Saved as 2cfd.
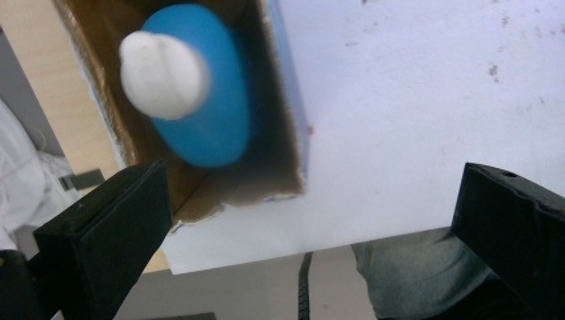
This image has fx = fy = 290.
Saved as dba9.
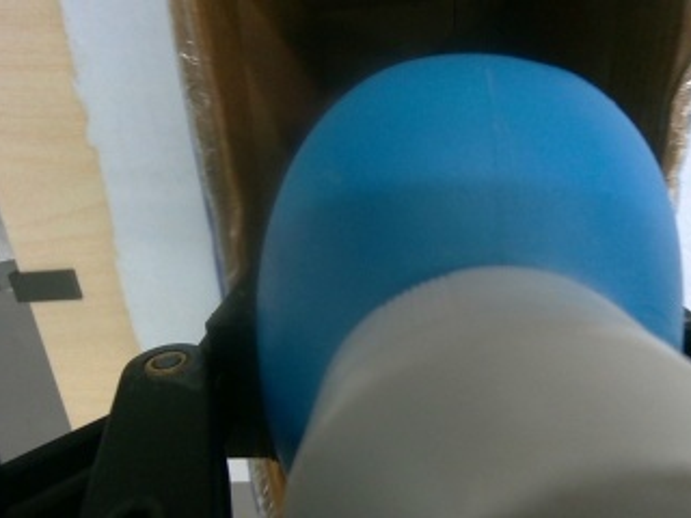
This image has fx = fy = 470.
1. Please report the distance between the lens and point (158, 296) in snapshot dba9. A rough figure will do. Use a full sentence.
The range from the camera to point (158, 296) in snapshot dba9 is 0.31 meters.
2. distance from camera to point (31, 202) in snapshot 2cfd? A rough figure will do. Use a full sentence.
From the lens, point (31, 202) in snapshot 2cfd is about 1.12 meters away.
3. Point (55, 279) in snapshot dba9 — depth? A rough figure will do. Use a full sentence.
Point (55, 279) in snapshot dba9 lies at roughly 0.33 meters from the camera.
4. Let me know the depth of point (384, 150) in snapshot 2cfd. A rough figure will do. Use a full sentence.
The estimated depth of point (384, 150) in snapshot 2cfd from the camera is 0.31 meters.
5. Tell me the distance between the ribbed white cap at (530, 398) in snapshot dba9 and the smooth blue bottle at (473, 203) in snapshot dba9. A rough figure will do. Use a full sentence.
Taking depth into account, the ribbed white cap at (530, 398) in snapshot dba9 and the smooth blue bottle at (473, 203) in snapshot dba9 are 0.03 meters apart.
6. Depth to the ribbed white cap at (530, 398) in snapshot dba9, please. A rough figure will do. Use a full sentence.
The ribbed white cap at (530, 398) in snapshot dba9 sits 0.05 meters from the camera.
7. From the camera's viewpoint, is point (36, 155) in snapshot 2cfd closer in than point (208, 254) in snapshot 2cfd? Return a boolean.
false
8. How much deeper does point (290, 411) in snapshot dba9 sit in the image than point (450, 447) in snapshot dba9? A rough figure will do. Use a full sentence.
Along the optical axis, point (290, 411) in snapshot dba9 is offset behind point (450, 447) in snapshot dba9 by 0.04 meters.
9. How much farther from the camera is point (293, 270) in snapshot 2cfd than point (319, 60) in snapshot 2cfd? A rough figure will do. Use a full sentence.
Subtracting the depth of point (319, 60) in snapshot 2cfd from that of point (293, 270) in snapshot 2cfd gives 0.77 meters.
